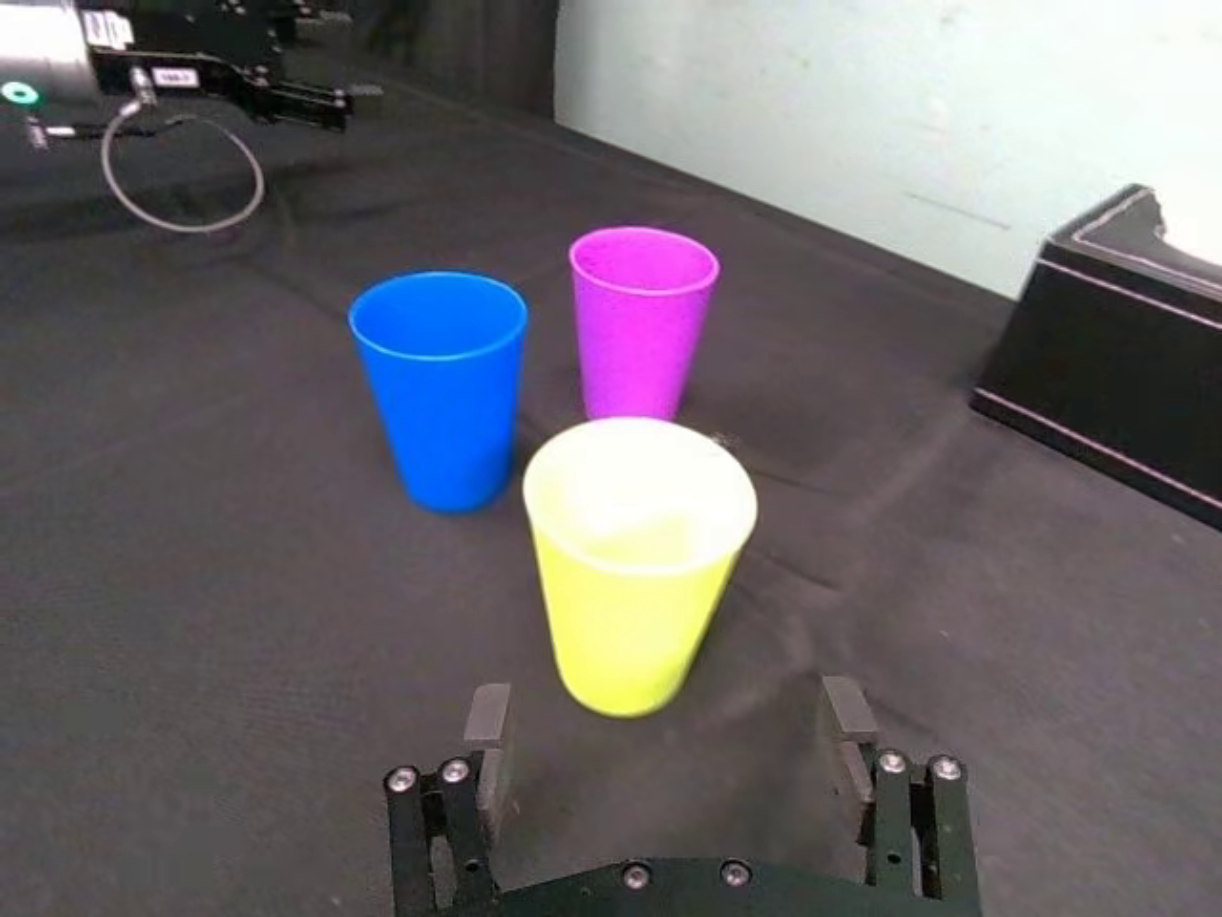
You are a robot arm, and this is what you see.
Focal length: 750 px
### what depth is the purple cup located at column 644, row 318 at
Answer in metres. No need to be exact.
Roughly 0.30 metres.

### Not the length, the width: how wide is the blue cup located at column 443, row 388 (metres)? No need to be exact.
About 0.06 metres across.

### What is the length of the blue cup located at column 443, row 388 at its widest or tallest, whichever is longer (metres)? No need to be exact.
About 0.09 metres.

### Give the depth of the black leather tissue box located at column 1127, row 348 relative to the camera. Answer in metres. No need to be exact.
It's 0.33 metres away.

